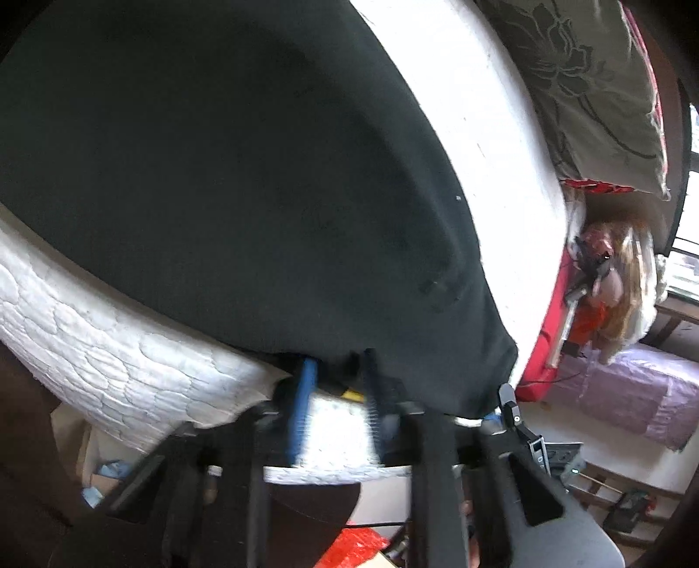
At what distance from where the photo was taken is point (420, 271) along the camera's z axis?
5.70 inches

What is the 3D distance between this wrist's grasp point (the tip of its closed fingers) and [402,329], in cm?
4.3

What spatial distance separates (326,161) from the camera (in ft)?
0.33

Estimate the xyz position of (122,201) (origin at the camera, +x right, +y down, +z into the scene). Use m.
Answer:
(-0.072, -0.029, 0.065)

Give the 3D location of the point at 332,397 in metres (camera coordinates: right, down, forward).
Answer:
(-0.004, 0.068, 0.157)

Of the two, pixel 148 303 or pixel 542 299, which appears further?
pixel 542 299

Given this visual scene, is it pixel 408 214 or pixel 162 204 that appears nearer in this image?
pixel 162 204

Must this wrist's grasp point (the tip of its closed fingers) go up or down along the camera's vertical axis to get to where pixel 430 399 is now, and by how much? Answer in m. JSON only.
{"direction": "down", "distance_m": 0.054}

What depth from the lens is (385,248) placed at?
5.05 inches

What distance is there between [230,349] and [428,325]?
118 mm

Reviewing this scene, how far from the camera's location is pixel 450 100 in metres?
0.15

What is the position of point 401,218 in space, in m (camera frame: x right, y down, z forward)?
(0.031, -0.034, 0.128)

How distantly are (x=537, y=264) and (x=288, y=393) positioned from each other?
1.252ft

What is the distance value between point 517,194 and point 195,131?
292 mm

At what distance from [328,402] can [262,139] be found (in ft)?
0.48

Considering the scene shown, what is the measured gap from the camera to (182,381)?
10.4 centimetres

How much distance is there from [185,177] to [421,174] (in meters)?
0.11

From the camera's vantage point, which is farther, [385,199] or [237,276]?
[385,199]

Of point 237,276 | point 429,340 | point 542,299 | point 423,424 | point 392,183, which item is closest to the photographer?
point 423,424

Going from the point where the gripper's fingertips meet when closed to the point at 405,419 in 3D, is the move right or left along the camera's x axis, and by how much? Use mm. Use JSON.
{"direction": "right", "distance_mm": 21}

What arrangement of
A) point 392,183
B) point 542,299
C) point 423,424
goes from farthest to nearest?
point 542,299 → point 392,183 → point 423,424

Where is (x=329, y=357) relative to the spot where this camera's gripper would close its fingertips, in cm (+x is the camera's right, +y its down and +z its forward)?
(-0.4, -0.2, -0.5)

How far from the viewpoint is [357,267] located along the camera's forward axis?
0.12 metres

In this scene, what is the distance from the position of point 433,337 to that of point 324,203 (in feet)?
0.38

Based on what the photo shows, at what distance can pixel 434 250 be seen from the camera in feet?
0.47

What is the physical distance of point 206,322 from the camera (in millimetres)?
93

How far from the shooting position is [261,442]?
0.208ft
